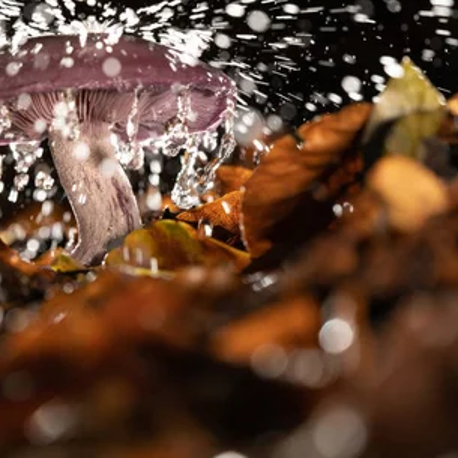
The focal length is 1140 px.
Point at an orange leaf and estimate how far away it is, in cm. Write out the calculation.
Location: (302, 180)
Endpoints: (248, 248), (365, 104)
Size in pixels = sqrt((365 - 248)^2 + (248 - 104)^2) = 186 px
Actual size: about 4.5 cm
Depth = focal length * actual size / size in pixels = 1140 * 4.5 / 186 = 27.6 cm
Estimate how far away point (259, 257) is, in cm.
28.1
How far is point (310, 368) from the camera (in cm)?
22.6
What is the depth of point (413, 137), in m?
0.27
